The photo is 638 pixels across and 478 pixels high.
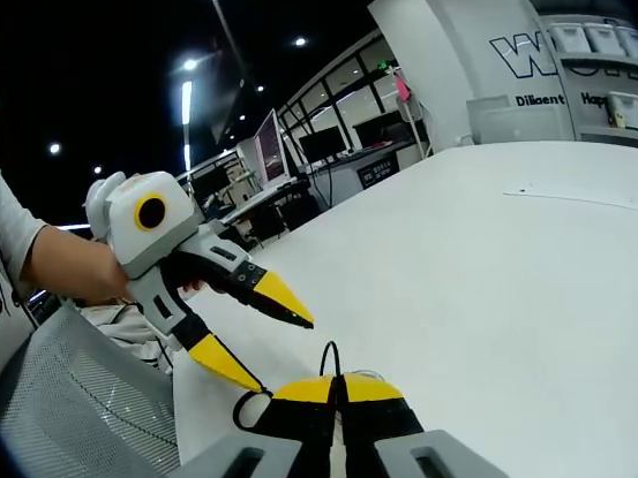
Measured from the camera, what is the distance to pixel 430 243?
296mm

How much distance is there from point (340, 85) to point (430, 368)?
4.37m

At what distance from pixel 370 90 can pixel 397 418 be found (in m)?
4.04

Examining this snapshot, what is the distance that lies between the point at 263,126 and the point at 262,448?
922 mm

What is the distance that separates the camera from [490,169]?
46.6 cm

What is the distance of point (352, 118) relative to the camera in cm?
380.3

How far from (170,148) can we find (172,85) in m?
1.78

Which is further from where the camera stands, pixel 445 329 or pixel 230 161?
pixel 230 161

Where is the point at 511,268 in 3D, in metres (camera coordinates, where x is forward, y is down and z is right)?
(0.183, 0.025, 0.188)

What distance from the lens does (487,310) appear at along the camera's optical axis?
15.9 cm

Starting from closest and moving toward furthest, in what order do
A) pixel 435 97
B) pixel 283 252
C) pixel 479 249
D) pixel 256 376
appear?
pixel 256 376
pixel 479 249
pixel 283 252
pixel 435 97

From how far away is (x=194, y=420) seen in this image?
0.555 feet

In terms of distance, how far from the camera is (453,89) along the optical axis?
1.67m

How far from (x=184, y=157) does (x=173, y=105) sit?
5.724 feet

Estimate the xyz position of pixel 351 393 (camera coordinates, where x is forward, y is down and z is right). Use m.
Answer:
(0.079, 0.059, 0.012)

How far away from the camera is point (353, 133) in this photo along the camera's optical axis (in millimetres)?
3927

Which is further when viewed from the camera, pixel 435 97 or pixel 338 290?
pixel 435 97

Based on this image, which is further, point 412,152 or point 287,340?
point 412,152

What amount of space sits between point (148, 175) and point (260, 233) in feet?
11.44

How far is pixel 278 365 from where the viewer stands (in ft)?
0.69

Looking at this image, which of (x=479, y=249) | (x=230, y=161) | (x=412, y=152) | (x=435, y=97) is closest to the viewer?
(x=479, y=249)

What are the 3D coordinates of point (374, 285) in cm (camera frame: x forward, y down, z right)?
(26.9, 5.2, 6.3)

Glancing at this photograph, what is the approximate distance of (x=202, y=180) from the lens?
325.5 centimetres
